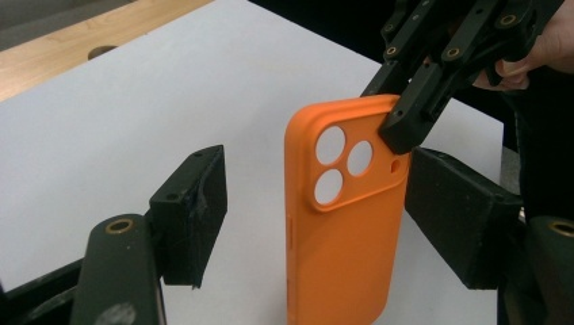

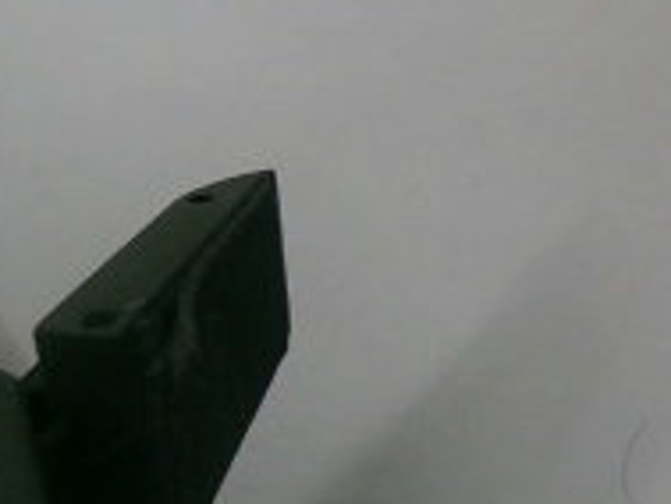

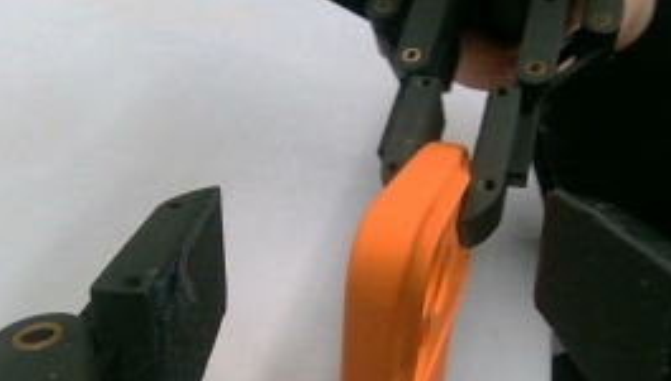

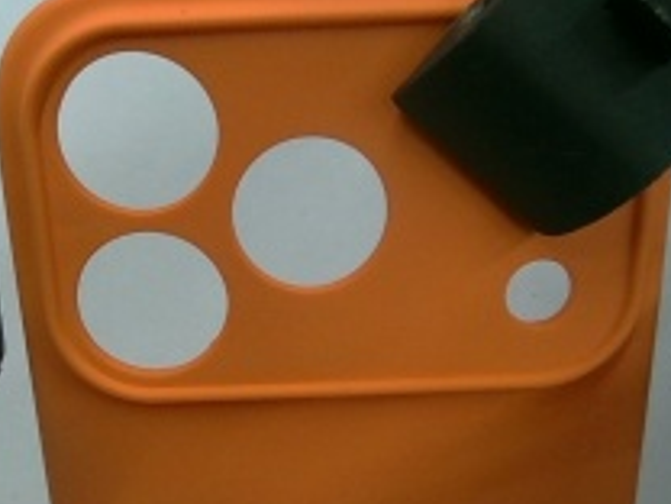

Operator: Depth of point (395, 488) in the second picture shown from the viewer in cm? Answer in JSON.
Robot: {"estimate_cm": 13.9}
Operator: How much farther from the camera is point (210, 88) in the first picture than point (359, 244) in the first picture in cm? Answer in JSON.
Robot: {"estimate_cm": 20.6}
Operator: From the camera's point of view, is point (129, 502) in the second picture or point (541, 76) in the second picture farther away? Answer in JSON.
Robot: {"estimate": "point (541, 76) in the second picture"}
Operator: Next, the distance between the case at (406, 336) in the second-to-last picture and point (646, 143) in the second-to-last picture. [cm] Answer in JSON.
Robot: {"estimate_cm": 23.1}
